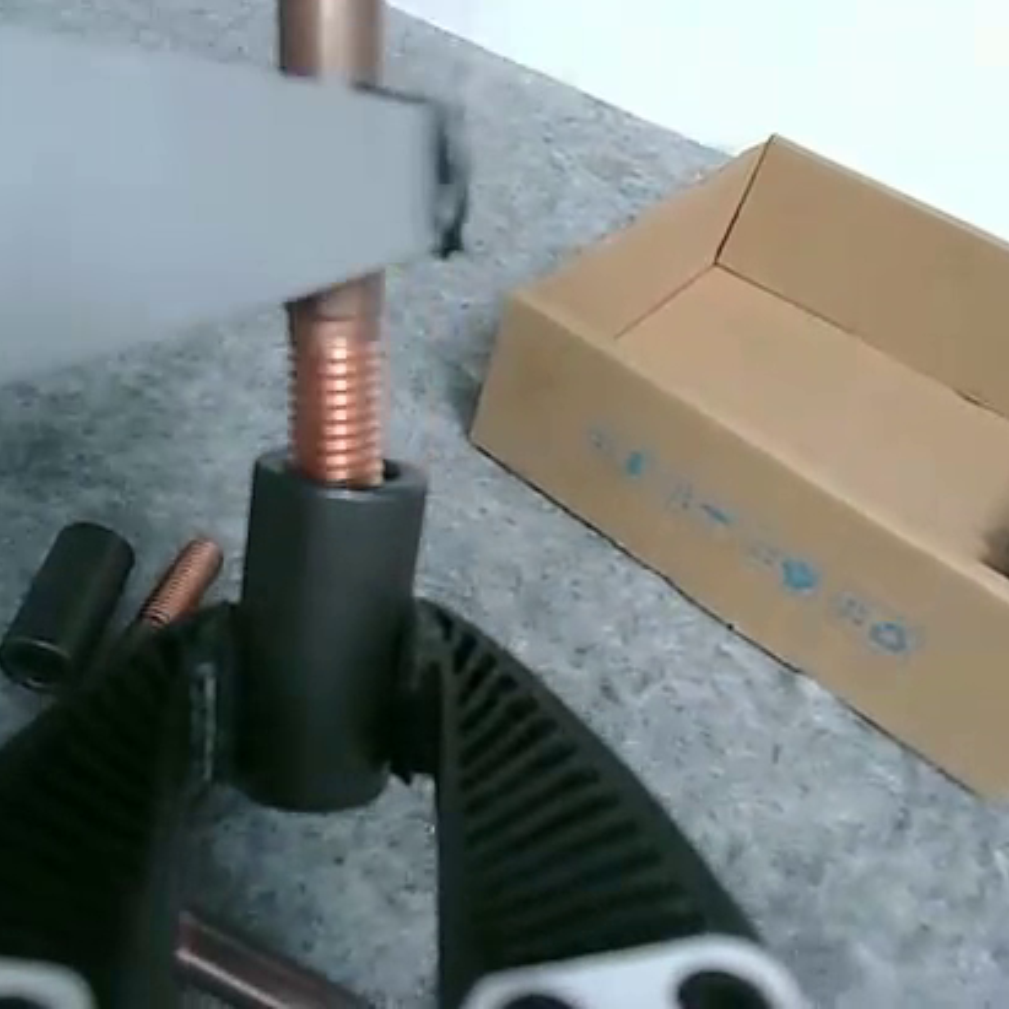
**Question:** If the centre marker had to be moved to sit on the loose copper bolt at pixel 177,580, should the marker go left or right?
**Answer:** left

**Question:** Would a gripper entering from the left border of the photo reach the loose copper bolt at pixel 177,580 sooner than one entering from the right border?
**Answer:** yes

